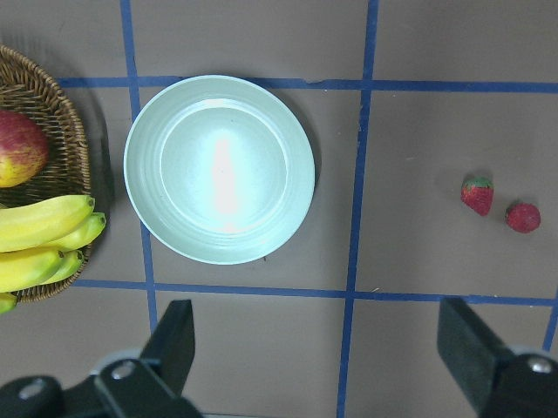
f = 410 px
Operator: Which is the smaller physical object here, the plate seen at (220, 160) or the small red strawberry seen at (477, 191)?
Robot: small red strawberry
Operator: is the small red strawberry seen at (477, 191) left or right of the plate seen at (220, 160) in this picture?
Robot: right
